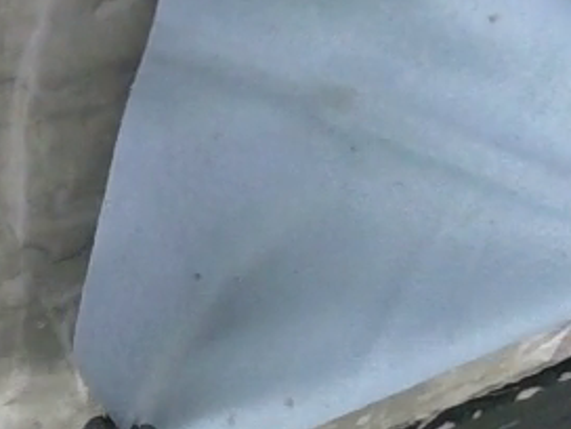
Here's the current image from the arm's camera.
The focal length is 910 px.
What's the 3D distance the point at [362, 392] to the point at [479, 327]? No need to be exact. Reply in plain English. The segment joining the point at [362, 392] and the point at [479, 327] has a length of 2 centimetres.
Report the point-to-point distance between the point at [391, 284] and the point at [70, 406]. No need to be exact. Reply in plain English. The direct distance between the point at [391, 284] and the point at [70, 406] works out to 6 centimetres.
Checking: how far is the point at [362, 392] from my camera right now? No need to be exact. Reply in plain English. Relative to the camera, the point at [362, 392] sits at a depth of 16 centimetres.
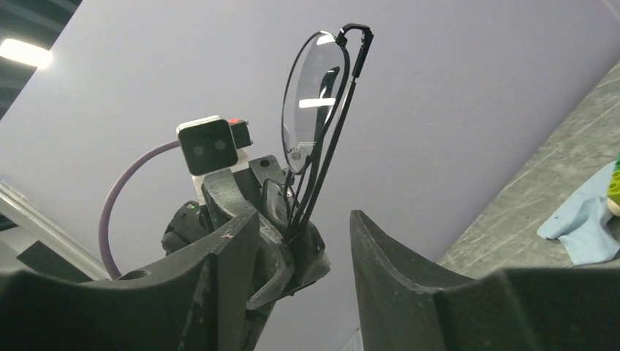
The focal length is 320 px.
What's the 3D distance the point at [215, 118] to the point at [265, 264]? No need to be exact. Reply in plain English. The segment joining the point at [215, 118] and the point at [265, 264] has a length of 15 centimetres.
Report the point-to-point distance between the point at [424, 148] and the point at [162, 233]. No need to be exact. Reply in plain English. The direct distance between the point at [424, 148] and the point at [162, 233] works out to 56 centimetres.
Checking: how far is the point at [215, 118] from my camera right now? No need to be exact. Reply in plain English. Relative to the camera, the point at [215, 118] sits at a depth of 27 centimetres.
